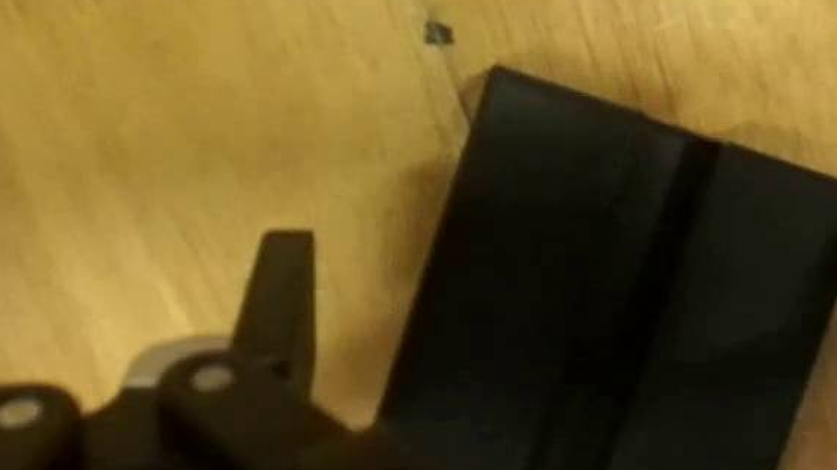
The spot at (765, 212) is 0.7 inches above the table.
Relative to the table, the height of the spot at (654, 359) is 0.8 inches.
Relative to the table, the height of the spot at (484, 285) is 0.7 inches.
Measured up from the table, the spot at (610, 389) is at 0.7 inches.
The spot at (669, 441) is 0.8 inches above the table.
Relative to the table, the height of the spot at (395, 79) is 0.0 inches.
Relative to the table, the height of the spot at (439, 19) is 0.0 inches.
